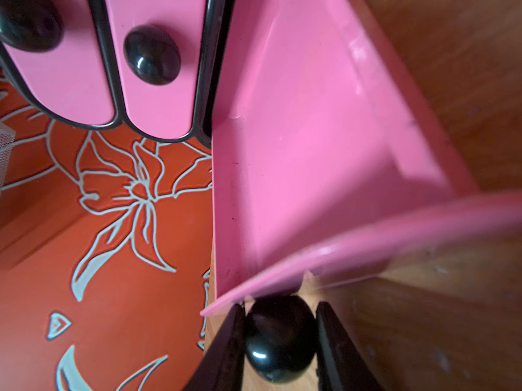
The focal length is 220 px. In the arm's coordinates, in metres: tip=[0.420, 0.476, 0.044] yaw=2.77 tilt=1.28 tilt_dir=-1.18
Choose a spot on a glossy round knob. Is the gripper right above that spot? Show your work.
Glossy round knob: pixel (281, 327)
Where the gripper would land: (282, 315)
Gap right in the picture: about 0.012 m
Gap up in the picture: about -0.001 m
Picture right, in the arm's axes = (cos(yaw), sin(yaw)) = (cos(2.77), sin(2.77)) = (-0.932, 0.363)
Picture up, in the arm's axes = (-sin(yaw), cos(yaw)) = (-0.363, -0.932)
Move = gap right * picture right + gap up * picture up = 0.012 * (-0.932, 0.363) + (-0.001) * (-0.363, -0.932) = (-0.011, 0.005) m
Target = tip + move = (0.420, 0.476) + (-0.011, 0.005) = (0.409, 0.481) m
Length of the move = sqrt((-0.011)^2 + 0.005^2) = 0.012 m
Lined up (within 0.02 m)? 0.012 < 0.02, so yes
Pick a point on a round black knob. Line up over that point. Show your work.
Round black knob: pixel (151, 50)
Where the gripper would land: (282, 315)
Gap right in the picture: about -0.018 m
Gap up in the picture: about 0.125 m
Picture right, in the arm's axes = (cos(yaw), sin(yaw)) = (cos(2.77), sin(2.77)) = (-0.932, 0.363)
Picture up, in the arm's axes = (-sin(yaw), cos(yaw)) = (-0.363, -0.932)
Move = gap right * picture right + gap up * picture up = -0.018 * (-0.932, 0.363) + 0.125 * (-0.363, -0.932) = (-0.029, -0.123) m
Target = tip + move = (0.420, 0.476) + (-0.029, -0.123) = (0.391, 0.353) m
Length of the move = sqrt((-0.029)^2 + (-0.123)^2) = 0.126 m
Lined up before moving (within 0.02 m)? 0.126 >= 0.02, so no
